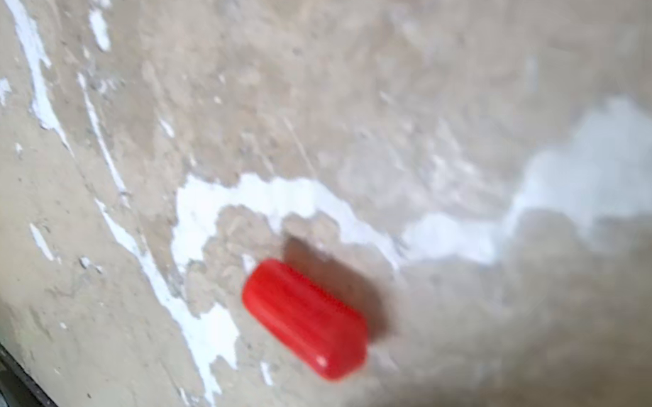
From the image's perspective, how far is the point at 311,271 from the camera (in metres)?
0.086

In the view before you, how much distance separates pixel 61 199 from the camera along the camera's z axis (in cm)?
16.1

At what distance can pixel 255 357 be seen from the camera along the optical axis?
0.111 m

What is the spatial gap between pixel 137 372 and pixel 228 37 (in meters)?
0.132

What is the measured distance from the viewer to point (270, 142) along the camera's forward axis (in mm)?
81

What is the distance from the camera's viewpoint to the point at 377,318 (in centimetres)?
7.9

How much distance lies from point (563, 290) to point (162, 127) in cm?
8.2

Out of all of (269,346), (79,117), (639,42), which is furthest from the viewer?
(79,117)

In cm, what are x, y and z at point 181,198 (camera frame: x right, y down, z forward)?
(-3.2, -0.1, 10.8)

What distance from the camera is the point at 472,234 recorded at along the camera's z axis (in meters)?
0.062

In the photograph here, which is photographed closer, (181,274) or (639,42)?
(639,42)

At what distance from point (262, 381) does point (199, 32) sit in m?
0.073

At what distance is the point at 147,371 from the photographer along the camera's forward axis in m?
0.164

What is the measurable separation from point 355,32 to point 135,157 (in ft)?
0.241

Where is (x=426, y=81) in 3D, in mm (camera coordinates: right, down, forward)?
(12, -14, 58)

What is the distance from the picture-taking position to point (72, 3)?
0.361ft

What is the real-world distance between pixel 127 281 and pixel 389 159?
110 mm

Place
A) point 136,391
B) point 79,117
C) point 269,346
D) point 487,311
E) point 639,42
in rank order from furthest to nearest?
1. point 136,391
2. point 79,117
3. point 269,346
4. point 487,311
5. point 639,42

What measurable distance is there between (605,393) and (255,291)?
0.057m

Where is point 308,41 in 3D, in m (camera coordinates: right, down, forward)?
(-0.002, -0.022, 0.068)

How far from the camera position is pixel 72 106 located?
0.424 feet

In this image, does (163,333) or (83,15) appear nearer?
(83,15)

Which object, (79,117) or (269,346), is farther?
(79,117)
